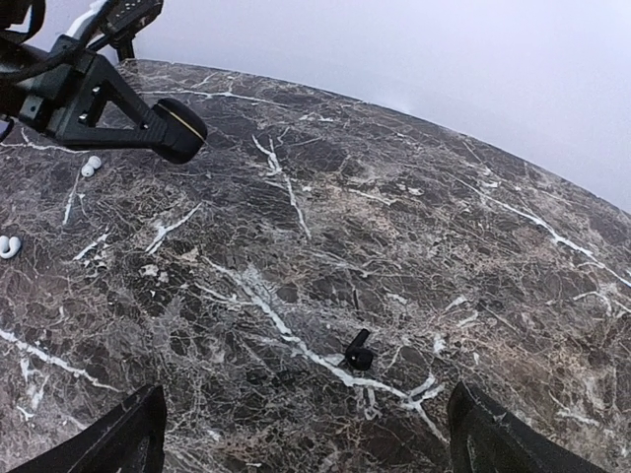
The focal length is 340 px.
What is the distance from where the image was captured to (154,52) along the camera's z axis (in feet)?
1.986

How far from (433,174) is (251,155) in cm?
19.8

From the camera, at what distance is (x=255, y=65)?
532 mm

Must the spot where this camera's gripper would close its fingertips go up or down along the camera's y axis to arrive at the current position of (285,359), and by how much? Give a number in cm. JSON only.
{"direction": "down", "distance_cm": 2.6}

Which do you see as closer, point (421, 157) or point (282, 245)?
point (282, 245)

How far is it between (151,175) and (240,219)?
121 mm

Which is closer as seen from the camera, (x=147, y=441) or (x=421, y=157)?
(x=147, y=441)

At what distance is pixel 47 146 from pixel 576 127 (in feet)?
2.427

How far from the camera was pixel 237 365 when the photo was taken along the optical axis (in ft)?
0.664

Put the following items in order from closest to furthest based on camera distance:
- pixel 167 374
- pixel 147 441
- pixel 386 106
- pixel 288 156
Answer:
pixel 147 441
pixel 167 374
pixel 288 156
pixel 386 106

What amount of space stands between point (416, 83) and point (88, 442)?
0.509m

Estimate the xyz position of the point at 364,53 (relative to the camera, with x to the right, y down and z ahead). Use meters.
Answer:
(0.086, -0.269, 0.441)

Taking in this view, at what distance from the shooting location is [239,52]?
52.9 centimetres

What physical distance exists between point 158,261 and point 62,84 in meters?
0.154

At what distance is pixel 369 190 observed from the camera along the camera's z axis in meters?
0.323

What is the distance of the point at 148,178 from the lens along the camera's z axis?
32.1cm

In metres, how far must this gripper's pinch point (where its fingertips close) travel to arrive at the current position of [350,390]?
0.114

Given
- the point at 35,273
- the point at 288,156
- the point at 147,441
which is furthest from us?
the point at 288,156

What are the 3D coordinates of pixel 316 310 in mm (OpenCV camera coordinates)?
(8, 51, 233)

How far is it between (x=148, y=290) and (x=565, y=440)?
1.083 feet

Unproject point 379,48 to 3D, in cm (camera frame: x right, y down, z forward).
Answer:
(10.5, -27.0, 42.6)

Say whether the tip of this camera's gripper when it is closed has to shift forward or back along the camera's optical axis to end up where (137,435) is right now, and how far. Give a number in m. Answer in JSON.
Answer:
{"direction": "back", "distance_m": 0.018}

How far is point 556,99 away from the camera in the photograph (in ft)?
1.127

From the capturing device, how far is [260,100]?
44.5 centimetres

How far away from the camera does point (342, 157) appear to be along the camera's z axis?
359 mm

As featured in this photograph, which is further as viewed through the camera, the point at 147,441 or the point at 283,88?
the point at 283,88

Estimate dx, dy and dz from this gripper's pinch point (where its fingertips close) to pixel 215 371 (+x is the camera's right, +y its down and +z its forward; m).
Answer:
(-0.058, 0.033, 0.105)
